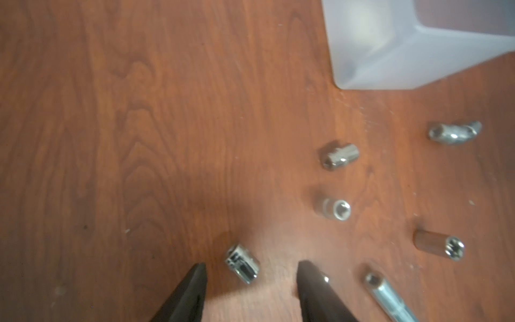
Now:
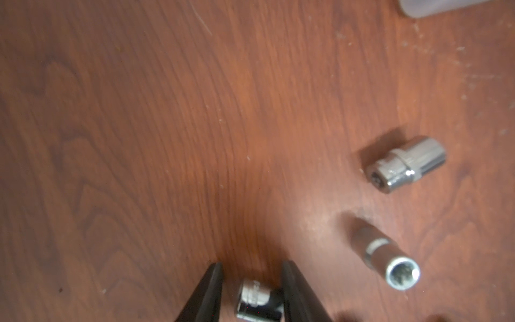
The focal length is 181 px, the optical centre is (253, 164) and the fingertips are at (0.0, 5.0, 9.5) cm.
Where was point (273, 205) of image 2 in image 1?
[268, 176]
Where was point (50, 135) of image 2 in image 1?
[121, 103]
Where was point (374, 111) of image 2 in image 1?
[324, 129]
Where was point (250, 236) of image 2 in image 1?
[251, 195]
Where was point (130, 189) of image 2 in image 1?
[172, 150]
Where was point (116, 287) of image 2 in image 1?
[139, 228]
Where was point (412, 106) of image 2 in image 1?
[342, 130]
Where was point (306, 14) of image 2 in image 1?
[291, 75]
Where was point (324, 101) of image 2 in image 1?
[299, 119]
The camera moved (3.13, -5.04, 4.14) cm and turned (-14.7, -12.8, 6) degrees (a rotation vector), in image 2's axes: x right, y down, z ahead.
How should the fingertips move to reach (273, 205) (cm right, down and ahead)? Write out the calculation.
Same point in image 1: (268, 176)
Lens distortion: small
Corrected for the turn = (268, 176) rotated by (14.7, 12.8, -6) degrees = (310, 124)
Parallax in y = 124 - 205 = -81 px
Pixels from centre = 124 - 164 = -40 px
Depth = (focal length * move down - pixels from centre * move ahead) / parallax = (181 * (-5.04) - (-40) * 4.14) / (-81) = (-912.24 - (-165.6)) / (-81) = -746.64 / (-81) = 9.2 cm
Right of the camera = (x - centre x) * depth / focal length = (273 - 253) * 9.2 / 181 = 1.0 cm
Down from the camera = (y - centre y) * depth / focal length = (205 - 164) * 9.2 / 181 = 2.1 cm
From the fingertips = (right, down, depth) - fingertips = (1.0, 2.1, 9.2) - (0.0, 5.0, 9.5) = (1.0, -2.9, -0.3) cm
Would the fingertips close on that exact spot? no
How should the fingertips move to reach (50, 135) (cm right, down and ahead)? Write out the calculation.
Same point in image 1: (121, 103)
Lens distortion: small
Corrected for the turn = (121, 103) rotated by (14.7, 12.8, -6) degrees = (157, 70)
Parallax in x = 157 - 50 = 107 px
Pixels from centre = 157 - 253 = -96 px
Depth = (focal length * move right - pixels from centre * move ahead) / parallax = (181 * 3.13 - (-96) * 4.14) / 107 = (566.53 - (-397.44)) / 107 = 963.97 / 107 = 9.0 cm
Right of the camera = (x - centre x) * depth / focal length = (50 - 253) * 9.0 / 181 = -10.1 cm
Down from the camera = (y - centre y) * depth / focal length = (135 - 164) * 9.0 / 181 = -1.4 cm
From the fingertips = (right, down, depth) - fingertips = (-10.1, -1.4, 9.0) - (0.0, 5.0, 9.5) = (-10.1, -6.4, -0.5) cm
Would the fingertips close on that exact spot? no
